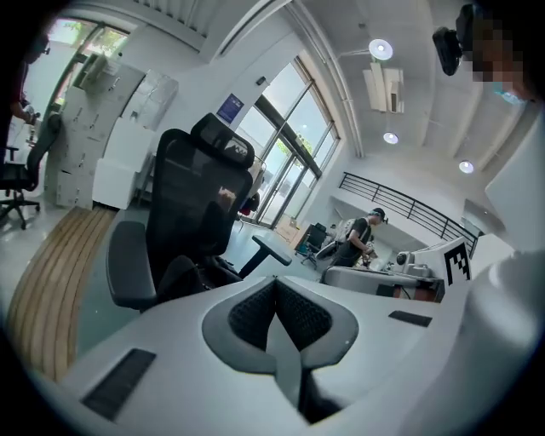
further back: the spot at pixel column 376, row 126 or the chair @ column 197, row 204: The spot at pixel column 376, row 126
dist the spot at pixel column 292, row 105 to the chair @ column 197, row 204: 11.9 ft
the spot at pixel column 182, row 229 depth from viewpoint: 1.7 ft
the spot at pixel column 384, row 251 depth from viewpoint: 16.0 ft
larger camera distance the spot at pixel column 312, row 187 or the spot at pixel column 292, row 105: The spot at pixel column 312, row 187
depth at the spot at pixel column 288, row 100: 8.5 ft
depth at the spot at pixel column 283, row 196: 13.0 ft
